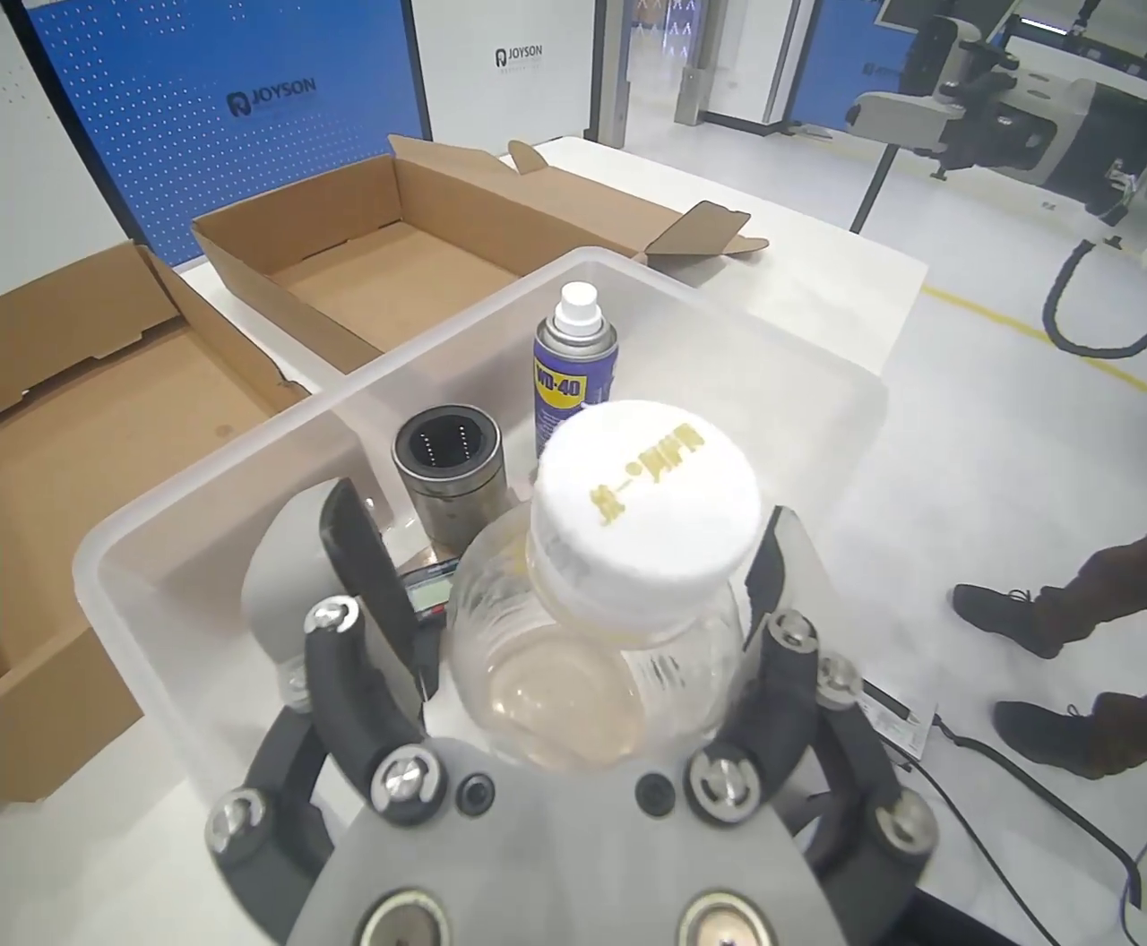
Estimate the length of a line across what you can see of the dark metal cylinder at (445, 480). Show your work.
True size ≈ 4.8 cm
Endpoints: (410, 496), (503, 456)
Apparent size = √((503 − 410)² + (496 − 456)²) = 101 px
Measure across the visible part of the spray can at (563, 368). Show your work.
True size ≈ 4.0 cm
Endpoints: (534, 368), (613, 368)
Apparent size = 613 − 534 = 79 px
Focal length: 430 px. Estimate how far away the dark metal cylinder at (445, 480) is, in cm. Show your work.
Distance from the camera = focal length × true size ÷ apparent size = 430 × 4.8 ÷ 101 = 20.4 cm
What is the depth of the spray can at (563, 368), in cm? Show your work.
Distance from the camera = focal length × true size ÷ apparent size = 430 × 4.0 ÷ 79 = 21.8 cm
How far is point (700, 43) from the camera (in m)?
3.24
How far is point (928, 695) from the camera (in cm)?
89.9
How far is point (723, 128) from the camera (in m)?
3.60
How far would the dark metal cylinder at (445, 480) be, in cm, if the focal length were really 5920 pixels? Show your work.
Distance from the camera = focal length × true size ÷ apparent size = 5920 × 4.8 ÷ 101 = 281.3 cm
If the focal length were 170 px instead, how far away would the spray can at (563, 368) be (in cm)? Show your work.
Distance from the camera = focal length × true size ÷ apparent size = 170 × 4.0 ÷ 79 = 8.6 cm
